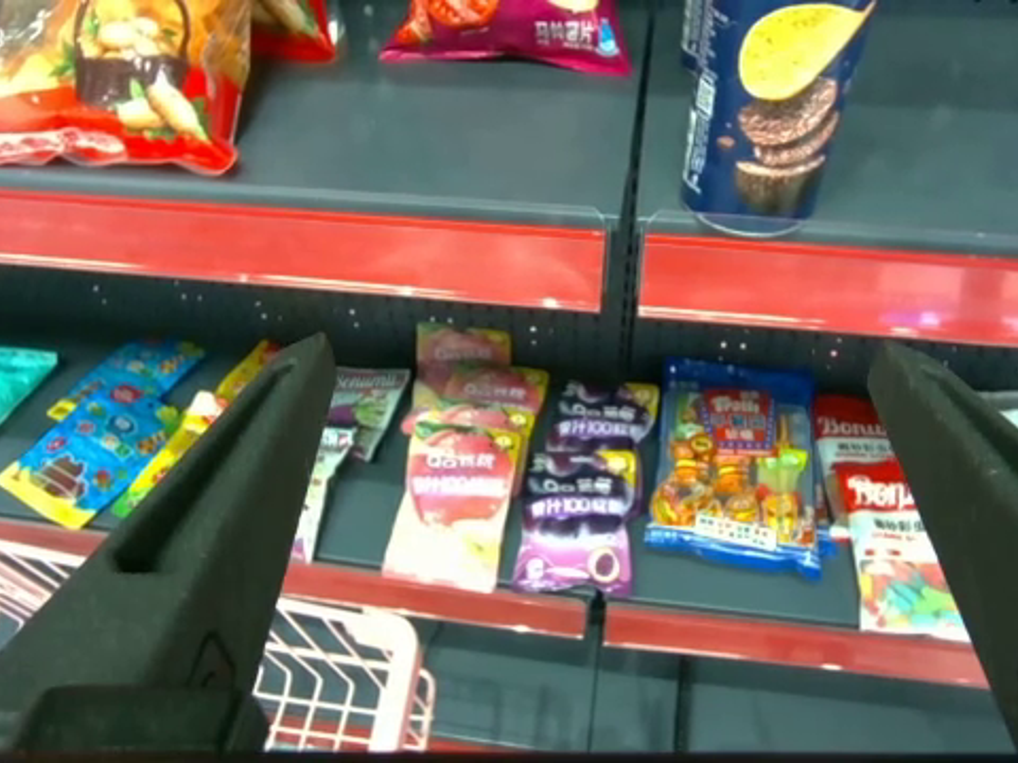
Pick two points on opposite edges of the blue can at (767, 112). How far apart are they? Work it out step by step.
Actual size ≈ 6.2 cm
Endpoints: (693, 104), (838, 121)
Size in the image = √((838 - 693)² + (121 - 104)²) = 146 px
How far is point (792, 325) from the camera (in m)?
0.340
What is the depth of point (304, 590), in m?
0.677
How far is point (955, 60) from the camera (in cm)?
46.3
